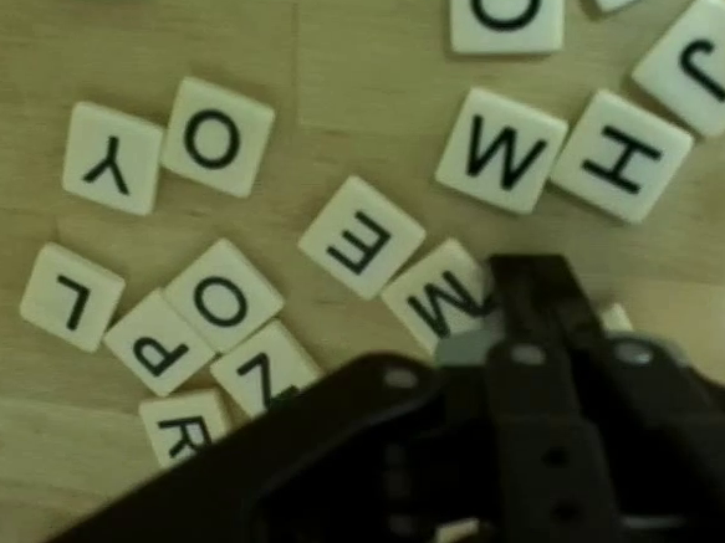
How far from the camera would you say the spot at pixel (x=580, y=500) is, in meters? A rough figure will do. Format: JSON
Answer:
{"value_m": 0.09}
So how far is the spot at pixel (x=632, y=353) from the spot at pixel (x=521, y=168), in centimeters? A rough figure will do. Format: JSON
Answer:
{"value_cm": 5}
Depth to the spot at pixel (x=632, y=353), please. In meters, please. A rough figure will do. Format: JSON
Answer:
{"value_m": 0.13}
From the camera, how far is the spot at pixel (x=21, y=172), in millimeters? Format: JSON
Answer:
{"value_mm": 187}
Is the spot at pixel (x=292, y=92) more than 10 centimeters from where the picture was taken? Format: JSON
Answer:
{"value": true}
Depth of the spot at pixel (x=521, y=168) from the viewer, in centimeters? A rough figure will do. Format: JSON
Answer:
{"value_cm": 16}
